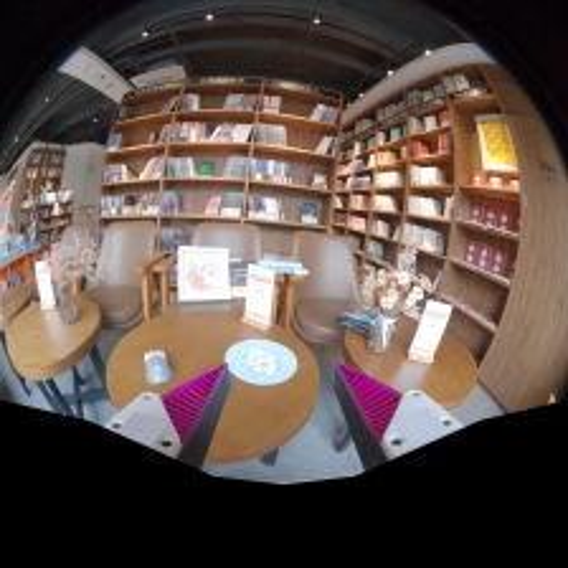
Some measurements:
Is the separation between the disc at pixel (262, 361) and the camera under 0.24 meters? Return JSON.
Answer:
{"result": false}
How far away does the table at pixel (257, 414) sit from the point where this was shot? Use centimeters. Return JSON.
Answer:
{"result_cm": 41.1}
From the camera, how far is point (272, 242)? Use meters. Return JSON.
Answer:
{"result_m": 2.417}
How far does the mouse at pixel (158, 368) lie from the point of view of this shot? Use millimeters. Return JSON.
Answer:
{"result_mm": 435}
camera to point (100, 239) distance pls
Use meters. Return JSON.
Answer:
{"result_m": 1.753}
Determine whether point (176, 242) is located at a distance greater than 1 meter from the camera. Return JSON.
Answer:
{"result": true}
